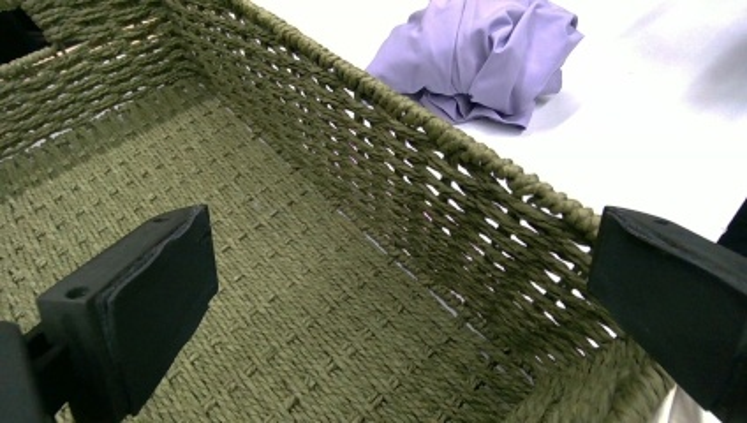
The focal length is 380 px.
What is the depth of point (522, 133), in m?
0.30
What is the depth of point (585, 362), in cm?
14.7
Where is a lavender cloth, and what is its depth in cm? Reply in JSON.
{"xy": [476, 53], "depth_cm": 26.8}
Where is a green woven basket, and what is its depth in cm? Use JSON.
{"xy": [402, 312], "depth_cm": 21.8}
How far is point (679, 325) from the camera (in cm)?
7.0
